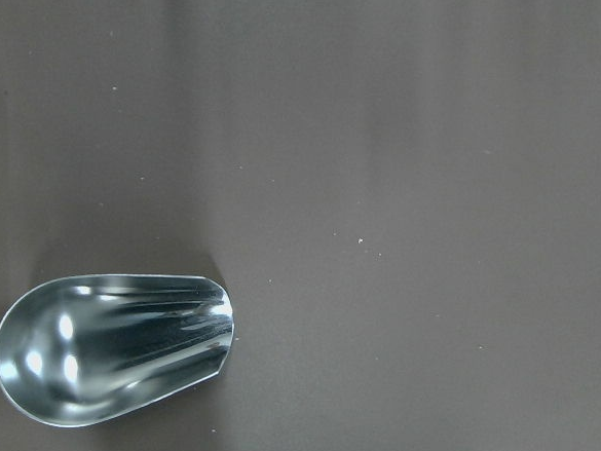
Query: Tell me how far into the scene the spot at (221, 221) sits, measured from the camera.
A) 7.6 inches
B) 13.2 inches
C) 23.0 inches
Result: B
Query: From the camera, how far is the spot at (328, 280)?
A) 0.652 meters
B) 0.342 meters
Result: B
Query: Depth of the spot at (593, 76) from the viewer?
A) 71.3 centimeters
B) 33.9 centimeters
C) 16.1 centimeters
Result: B
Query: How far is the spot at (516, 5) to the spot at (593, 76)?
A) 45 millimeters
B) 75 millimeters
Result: B
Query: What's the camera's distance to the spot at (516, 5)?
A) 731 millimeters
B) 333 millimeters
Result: B
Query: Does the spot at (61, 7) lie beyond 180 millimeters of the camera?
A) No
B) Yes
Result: B
